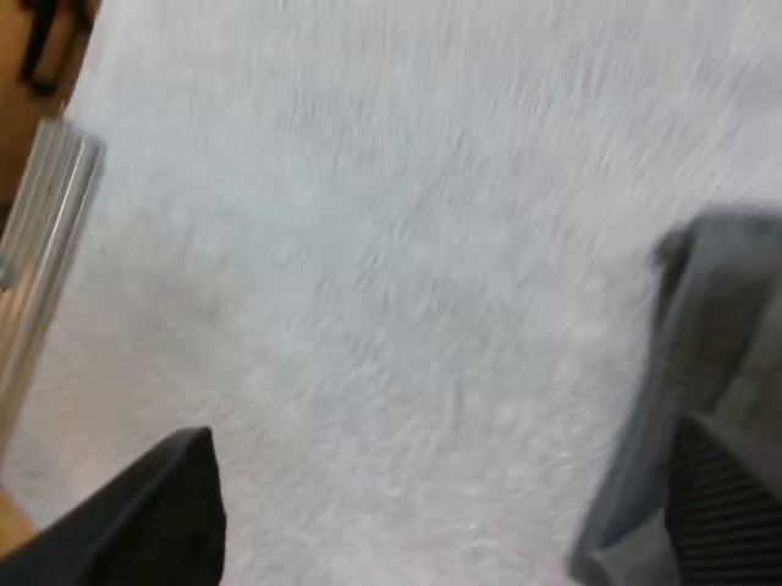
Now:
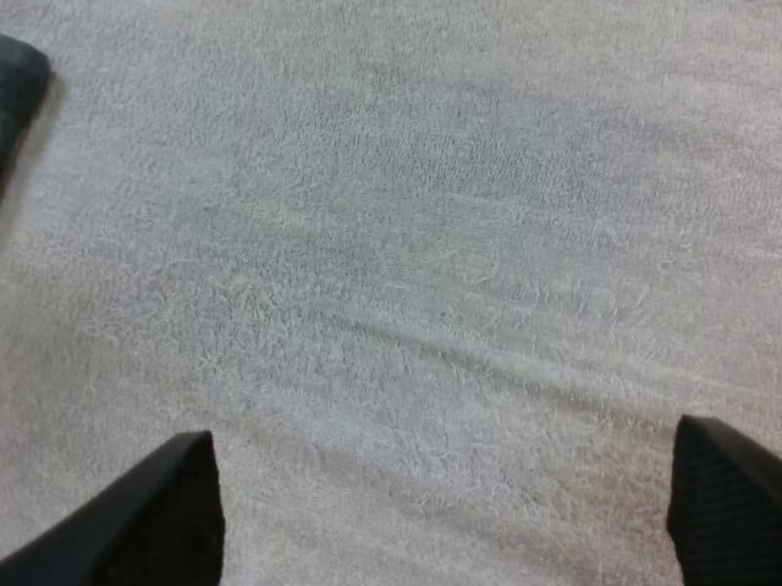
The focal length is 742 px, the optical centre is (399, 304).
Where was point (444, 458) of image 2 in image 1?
out of view
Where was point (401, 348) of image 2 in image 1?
hidden
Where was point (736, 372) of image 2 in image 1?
out of view
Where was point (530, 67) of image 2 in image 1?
out of view
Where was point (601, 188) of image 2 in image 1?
out of view
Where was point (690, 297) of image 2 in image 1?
out of view
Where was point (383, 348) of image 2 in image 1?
hidden
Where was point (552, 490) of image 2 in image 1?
out of view
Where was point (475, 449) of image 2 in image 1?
out of view
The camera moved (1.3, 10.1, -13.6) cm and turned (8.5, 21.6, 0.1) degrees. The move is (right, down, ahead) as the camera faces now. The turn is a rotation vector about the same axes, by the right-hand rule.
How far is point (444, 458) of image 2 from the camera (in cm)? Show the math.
Same point in image 1: out of view, so can't triangulate
Depth ≈ 37.6 cm
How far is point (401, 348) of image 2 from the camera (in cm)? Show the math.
Same point in image 1: hidden, so can't triangulate
Depth ≈ 39.7 cm
